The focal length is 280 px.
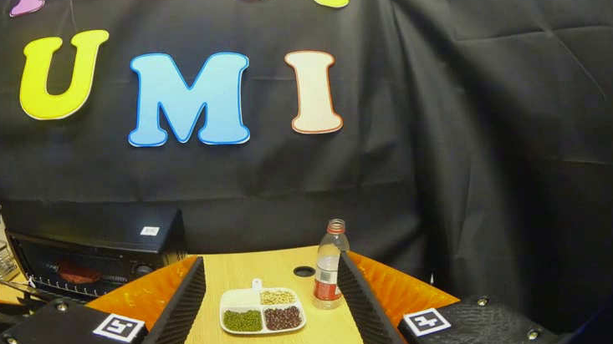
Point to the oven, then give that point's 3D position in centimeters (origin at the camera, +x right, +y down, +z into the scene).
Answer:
(96, 253), at (-31.8, 15.8, 30.8)

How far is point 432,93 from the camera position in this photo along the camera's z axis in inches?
30.87

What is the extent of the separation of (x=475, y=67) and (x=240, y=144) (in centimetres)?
76.1

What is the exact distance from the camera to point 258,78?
0.714 meters

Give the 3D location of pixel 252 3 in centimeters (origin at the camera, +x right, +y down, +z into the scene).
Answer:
(-15.1, -60.5, 68.4)

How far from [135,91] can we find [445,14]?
1.032 metres

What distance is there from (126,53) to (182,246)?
2.048ft

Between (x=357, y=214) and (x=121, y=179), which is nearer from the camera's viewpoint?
(x=121, y=179)

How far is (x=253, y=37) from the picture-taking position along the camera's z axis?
2.288 ft

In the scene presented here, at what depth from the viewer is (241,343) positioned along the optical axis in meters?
0.343

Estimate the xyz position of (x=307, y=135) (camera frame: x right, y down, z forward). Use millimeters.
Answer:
(4, -119, 774)

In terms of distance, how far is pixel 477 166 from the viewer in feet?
2.275

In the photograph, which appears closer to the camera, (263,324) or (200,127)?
(263,324)

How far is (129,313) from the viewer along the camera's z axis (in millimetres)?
74

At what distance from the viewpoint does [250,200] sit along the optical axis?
72.9cm

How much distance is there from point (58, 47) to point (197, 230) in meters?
0.778

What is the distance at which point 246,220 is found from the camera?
0.728m

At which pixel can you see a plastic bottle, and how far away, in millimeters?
[327, 275], 443 millimeters

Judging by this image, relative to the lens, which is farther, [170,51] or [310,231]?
[310,231]
